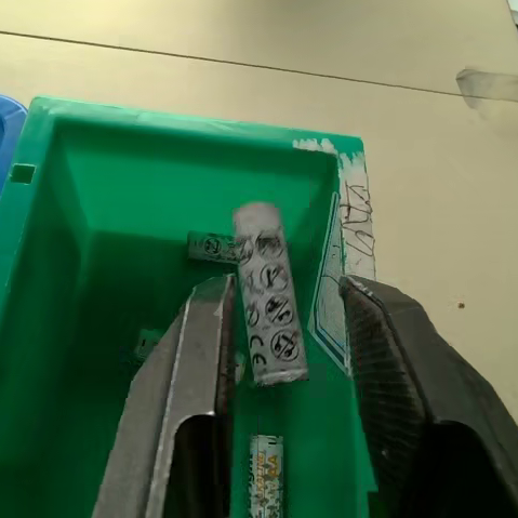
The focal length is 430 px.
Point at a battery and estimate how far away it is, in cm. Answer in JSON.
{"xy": [268, 296], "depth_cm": 14.3}
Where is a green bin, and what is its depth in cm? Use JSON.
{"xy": [71, 326], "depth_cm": 18.6}
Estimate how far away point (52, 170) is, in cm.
15.0
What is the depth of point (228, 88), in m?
0.274
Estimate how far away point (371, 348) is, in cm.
7.8
